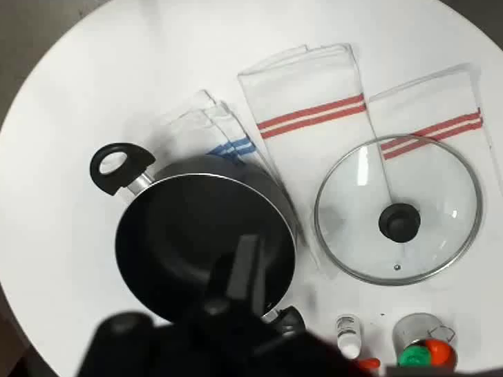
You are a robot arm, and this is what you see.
Prompt: Is the dark knob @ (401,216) narrower than a width of 0.1 meters? Reply YES or NO.
Response: YES

Prompt: Which way, up or down in the image, would the white bottle have to slide to end up at the dark knob?
Response: up

Prompt: Which horizontal direction must the white bottle itself travel to be centred in the picture?
Response: left

Prompt: which way should the dark knob move sideways to be horizontally centered in the image? one word please.
Response: left

